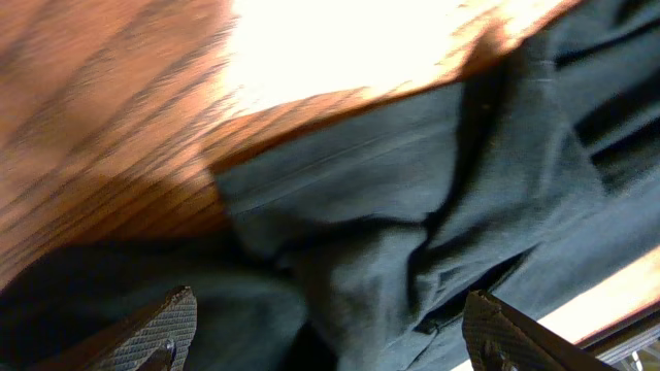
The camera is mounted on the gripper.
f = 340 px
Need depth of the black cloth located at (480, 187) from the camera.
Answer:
12.9 centimetres
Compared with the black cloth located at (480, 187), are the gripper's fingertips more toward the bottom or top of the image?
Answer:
bottom
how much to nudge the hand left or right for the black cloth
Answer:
5.8 centimetres right
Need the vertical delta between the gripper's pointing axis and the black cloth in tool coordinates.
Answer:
1.5 centimetres up
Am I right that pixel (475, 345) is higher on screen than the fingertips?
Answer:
no
